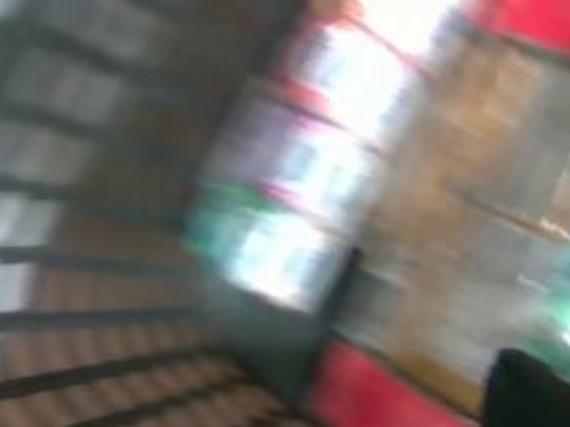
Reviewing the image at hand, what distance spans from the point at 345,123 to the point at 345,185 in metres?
0.03

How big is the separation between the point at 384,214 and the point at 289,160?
0.06 m

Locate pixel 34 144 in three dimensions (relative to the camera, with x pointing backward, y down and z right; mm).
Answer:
(-326, -35, -127)

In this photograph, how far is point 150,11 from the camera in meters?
0.35

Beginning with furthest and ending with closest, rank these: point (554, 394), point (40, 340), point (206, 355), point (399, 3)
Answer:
point (206, 355) > point (399, 3) > point (40, 340) > point (554, 394)

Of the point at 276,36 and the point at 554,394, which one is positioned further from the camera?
the point at 276,36

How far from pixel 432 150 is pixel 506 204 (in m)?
0.05

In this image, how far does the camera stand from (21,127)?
0.32 m

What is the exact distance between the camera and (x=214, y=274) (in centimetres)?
47.2

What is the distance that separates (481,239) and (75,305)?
0.729ft

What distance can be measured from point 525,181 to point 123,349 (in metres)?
0.23

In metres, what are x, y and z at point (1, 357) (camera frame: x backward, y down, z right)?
(-0.315, 0.070, -0.137)

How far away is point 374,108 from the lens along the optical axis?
0.37 m

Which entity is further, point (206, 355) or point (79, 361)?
point (206, 355)

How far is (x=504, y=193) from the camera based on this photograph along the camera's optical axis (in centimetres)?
36.3

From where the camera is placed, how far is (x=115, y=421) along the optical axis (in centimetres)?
32.4

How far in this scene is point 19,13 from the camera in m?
0.30

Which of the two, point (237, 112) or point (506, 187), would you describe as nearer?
point (506, 187)

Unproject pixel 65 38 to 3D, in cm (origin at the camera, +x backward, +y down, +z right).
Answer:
(-32.0, -8.8, -11.0)

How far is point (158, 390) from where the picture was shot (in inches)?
14.30

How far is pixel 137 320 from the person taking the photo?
0.41 m

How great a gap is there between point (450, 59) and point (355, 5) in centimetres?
5.9

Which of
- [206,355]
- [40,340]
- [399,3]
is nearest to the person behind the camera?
[40,340]
